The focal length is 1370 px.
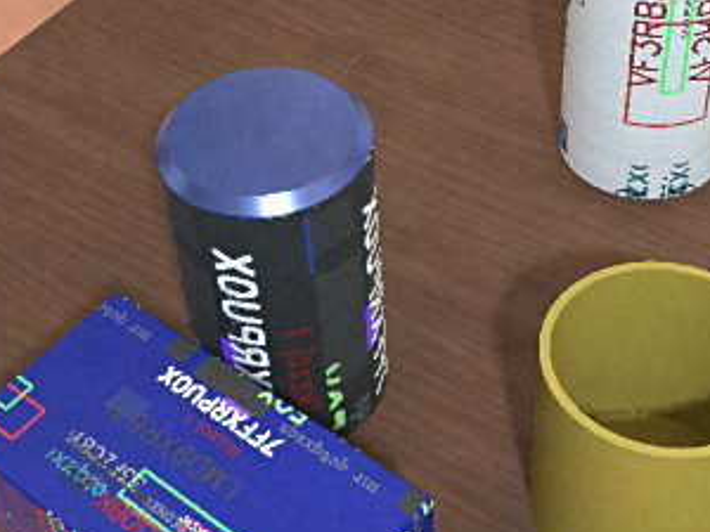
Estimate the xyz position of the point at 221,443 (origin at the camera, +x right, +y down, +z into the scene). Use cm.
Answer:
(-3.8, 5.0, 38.9)

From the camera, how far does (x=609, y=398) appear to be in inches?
18.42

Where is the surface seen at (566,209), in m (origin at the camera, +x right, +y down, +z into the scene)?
(0.084, -0.023, 0.547)

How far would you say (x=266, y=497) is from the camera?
376 mm

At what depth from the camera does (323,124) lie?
40.7cm

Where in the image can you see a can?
[280, 237]

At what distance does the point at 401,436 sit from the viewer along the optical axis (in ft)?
1.57

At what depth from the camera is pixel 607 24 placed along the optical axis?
49.0 cm

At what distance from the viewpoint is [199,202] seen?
0.39 m

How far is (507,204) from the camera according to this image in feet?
1.81

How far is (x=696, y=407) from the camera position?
1.511 ft

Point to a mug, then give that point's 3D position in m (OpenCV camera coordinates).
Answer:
[661, 391], at (0.102, 0.041, 0.464)

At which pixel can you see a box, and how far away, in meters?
(204, 530), 0.370 meters
